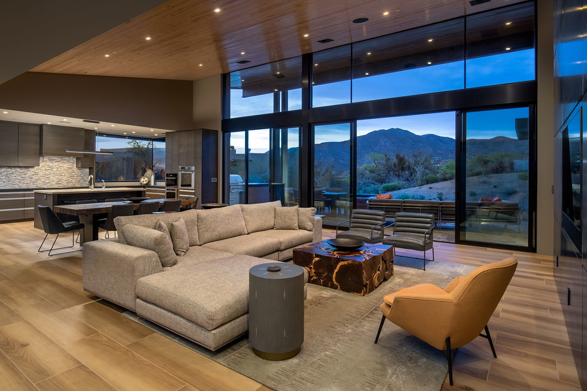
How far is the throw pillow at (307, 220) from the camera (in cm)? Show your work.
Edge pixels: (309, 207), (309, 231)
Physical span ≈ 37.7 cm
Span in the image = 231 - 207 = 24 px
Focal length ≈ 340 px
Distance from the camera = focal length × physical span / span in the image = 340 × 37.7 / 24 = 534.1 cm
